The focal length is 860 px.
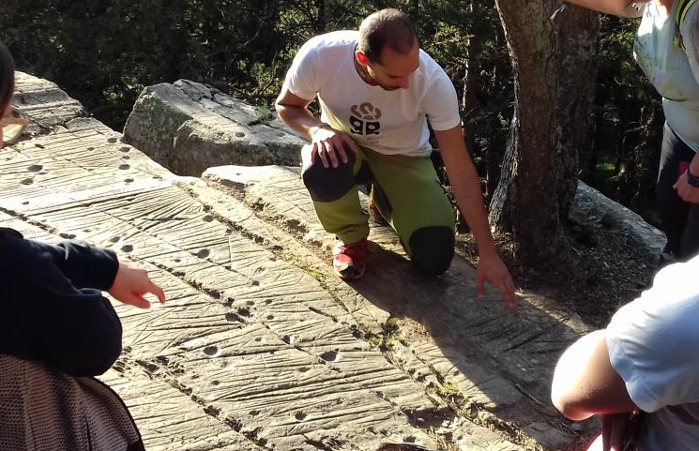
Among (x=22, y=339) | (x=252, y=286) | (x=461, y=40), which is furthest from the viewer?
(x=461, y=40)

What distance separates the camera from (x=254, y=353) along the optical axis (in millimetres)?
3142

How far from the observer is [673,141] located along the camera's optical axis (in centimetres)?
306

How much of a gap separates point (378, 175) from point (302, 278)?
606mm

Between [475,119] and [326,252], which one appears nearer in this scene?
[326,252]

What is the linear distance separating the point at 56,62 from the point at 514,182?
499 cm

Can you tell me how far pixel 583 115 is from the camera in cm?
436

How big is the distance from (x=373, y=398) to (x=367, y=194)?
2144mm

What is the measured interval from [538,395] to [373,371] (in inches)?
23.2

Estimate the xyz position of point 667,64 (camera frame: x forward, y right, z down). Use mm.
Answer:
(2722, 1012, -514)

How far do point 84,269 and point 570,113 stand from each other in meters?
3.11

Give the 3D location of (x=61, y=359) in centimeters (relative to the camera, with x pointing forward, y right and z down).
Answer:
(154, -51, 24)

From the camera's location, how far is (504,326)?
341 centimetres

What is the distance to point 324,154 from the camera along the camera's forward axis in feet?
11.4

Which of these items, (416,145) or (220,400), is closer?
(220,400)

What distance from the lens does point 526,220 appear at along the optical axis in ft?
13.5

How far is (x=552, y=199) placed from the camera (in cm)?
407

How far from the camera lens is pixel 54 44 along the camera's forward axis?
748 cm

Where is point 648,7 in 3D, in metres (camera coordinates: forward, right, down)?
(2.84, 0.99, -0.72)

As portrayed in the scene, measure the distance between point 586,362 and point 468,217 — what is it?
1.86 metres

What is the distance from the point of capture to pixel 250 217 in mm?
4011

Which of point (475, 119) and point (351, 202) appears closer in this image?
point (351, 202)

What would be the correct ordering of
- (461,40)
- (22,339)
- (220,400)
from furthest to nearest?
(461,40)
(220,400)
(22,339)
